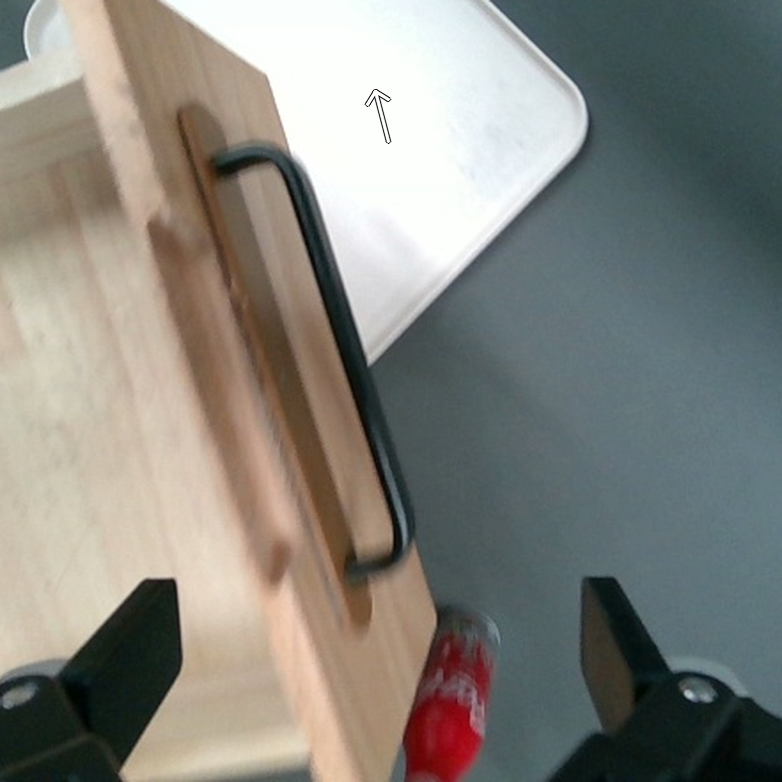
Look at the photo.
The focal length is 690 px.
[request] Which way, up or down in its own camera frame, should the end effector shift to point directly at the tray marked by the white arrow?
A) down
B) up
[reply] B
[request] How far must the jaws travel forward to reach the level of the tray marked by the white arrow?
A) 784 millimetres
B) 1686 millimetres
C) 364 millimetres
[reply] C
